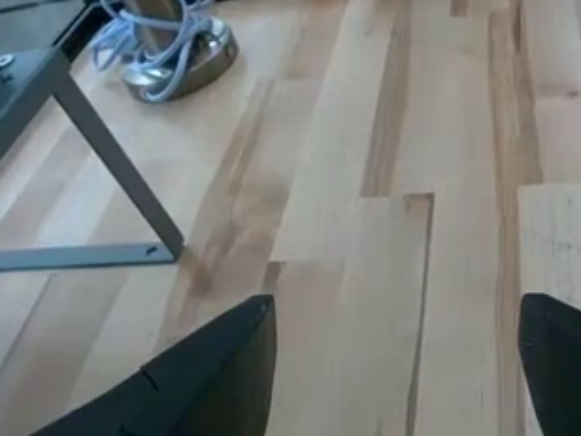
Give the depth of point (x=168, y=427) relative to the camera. Around 6.2 centimetres.
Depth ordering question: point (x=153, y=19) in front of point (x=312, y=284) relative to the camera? No.
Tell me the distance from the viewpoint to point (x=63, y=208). Around 43.2 centimetres.
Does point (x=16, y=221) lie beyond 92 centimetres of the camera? No.
